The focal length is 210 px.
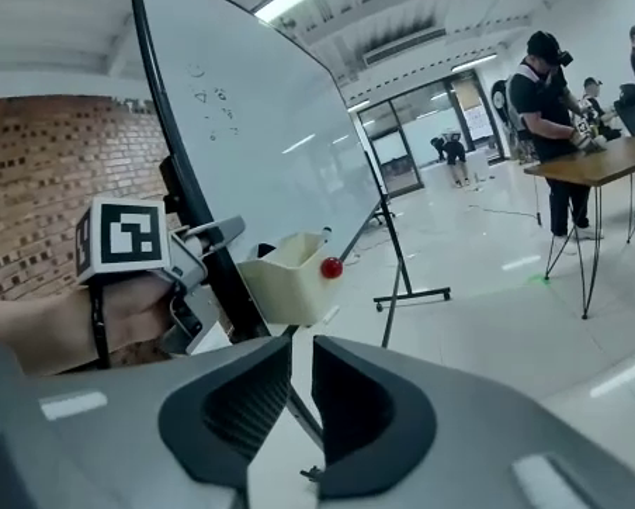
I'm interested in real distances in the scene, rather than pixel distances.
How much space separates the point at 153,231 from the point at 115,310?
71 mm

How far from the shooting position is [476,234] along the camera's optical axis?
1816mm

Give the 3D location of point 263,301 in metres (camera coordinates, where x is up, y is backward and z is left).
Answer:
(-0.059, -0.255, 0.066)

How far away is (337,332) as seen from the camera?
1.469 metres

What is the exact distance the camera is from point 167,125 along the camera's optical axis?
188 millimetres

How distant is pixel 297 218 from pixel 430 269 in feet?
5.509

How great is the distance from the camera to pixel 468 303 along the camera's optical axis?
1.180 m

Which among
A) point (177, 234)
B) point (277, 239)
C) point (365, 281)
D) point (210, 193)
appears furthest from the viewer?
point (365, 281)

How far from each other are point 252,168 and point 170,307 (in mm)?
223

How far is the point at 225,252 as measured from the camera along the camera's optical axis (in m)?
0.235

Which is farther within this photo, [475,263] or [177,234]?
[475,263]

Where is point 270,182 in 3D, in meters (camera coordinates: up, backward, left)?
(0.115, -0.322, 0.075)

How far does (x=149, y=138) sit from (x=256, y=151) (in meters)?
1.647

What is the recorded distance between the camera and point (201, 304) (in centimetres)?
19.0

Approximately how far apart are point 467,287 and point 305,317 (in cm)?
148.7

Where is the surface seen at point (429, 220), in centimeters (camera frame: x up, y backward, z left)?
(44.1, -263.6, -149.3)

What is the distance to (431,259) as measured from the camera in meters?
1.818

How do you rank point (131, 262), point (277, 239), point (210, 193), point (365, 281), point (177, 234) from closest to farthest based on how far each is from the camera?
point (131, 262), point (177, 234), point (210, 193), point (277, 239), point (365, 281)

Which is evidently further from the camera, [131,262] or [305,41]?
[305,41]

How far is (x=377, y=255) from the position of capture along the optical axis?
2.367 meters

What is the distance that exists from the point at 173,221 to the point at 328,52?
2.804 metres

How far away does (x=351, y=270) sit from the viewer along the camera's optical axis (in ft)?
7.438

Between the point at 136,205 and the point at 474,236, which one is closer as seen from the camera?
the point at 136,205
